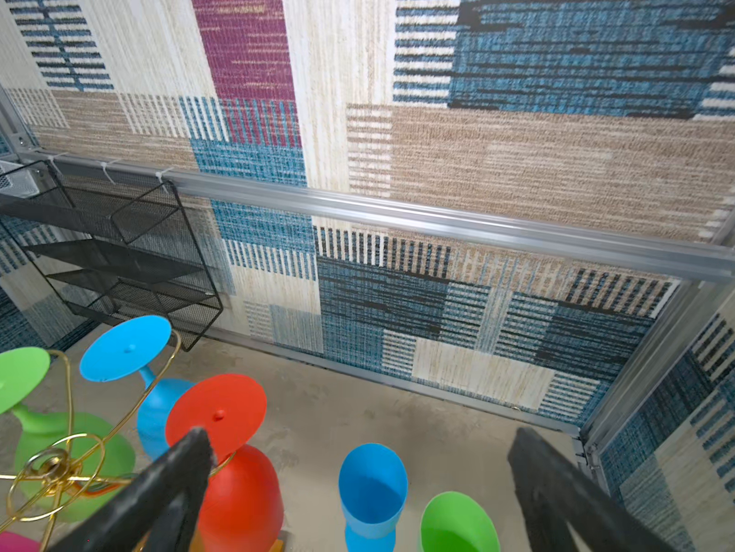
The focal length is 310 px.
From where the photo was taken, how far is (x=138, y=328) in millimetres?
313

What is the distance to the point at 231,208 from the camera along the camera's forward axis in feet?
1.94

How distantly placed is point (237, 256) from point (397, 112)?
0.43 m

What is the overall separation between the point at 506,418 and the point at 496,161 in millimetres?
459

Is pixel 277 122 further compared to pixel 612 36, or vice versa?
pixel 277 122

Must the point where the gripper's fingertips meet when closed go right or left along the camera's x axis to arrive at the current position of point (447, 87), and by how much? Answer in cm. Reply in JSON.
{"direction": "right", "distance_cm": 10.1}

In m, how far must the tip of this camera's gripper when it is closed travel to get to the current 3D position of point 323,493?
0.51

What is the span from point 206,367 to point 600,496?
0.77m

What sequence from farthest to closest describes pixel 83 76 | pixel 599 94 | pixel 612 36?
pixel 83 76
pixel 599 94
pixel 612 36

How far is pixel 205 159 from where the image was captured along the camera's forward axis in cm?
54.2

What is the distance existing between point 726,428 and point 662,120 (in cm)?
33.7

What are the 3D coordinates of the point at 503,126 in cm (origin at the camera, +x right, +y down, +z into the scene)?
(16.8, -17.3, 38.7)

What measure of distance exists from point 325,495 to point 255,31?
647mm

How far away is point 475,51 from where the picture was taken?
352mm

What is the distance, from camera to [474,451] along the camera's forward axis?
56.5 centimetres

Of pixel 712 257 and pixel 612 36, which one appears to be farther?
pixel 712 257

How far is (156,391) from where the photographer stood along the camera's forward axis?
32.6 cm

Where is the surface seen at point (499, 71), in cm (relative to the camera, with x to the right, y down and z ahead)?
(15.0, -21.9, 35.6)

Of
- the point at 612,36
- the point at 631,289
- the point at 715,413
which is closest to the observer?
the point at 612,36

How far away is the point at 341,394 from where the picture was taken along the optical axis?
0.65 meters

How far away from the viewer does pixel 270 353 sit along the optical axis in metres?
0.73

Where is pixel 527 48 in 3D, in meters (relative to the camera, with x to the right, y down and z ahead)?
(0.173, -0.231, 0.338)

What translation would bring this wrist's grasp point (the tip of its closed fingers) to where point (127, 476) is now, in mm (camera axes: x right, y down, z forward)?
(-234, 135, 208)

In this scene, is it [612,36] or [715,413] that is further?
[715,413]

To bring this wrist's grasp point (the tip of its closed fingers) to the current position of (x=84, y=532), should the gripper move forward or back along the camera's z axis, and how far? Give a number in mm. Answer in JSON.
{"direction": "back", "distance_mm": 36}

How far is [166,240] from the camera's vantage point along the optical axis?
2.252ft

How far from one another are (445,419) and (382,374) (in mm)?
164
